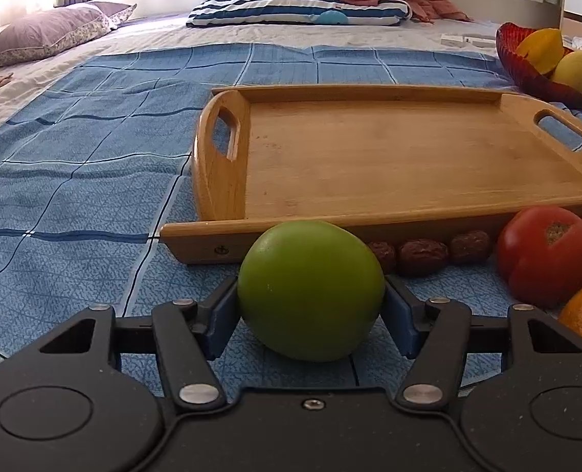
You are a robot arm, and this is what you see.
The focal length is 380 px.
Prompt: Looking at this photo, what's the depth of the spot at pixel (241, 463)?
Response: The camera is separated from the spot at pixel (241, 463) by 50 millimetres.

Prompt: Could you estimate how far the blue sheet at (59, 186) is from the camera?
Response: The distance from the camera to the blue sheet at (59, 186) comes out to 274 millimetres.

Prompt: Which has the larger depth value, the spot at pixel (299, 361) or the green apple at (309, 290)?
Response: Comparing the green apple at (309, 290) and the spot at pixel (299, 361), the more distant object is the spot at pixel (299, 361).

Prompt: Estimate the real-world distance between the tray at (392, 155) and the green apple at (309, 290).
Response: Taking depth into account, the tray at (392, 155) and the green apple at (309, 290) are 207 millimetres apart.

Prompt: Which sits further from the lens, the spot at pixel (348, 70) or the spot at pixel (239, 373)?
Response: Of the spot at pixel (239, 373) and the spot at pixel (348, 70), the one with the larger depth is the spot at pixel (348, 70).

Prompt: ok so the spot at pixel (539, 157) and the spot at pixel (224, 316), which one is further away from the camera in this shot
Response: Of the spot at pixel (539, 157) and the spot at pixel (224, 316), the one with the larger depth is the spot at pixel (539, 157).

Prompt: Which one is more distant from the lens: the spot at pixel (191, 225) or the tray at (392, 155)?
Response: Of the two, the spot at pixel (191, 225) and the tray at (392, 155), the farther is the tray at (392, 155).

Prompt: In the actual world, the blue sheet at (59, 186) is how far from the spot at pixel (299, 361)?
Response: The distance from the blue sheet at (59, 186) to the spot at pixel (299, 361) is 245 millimetres.

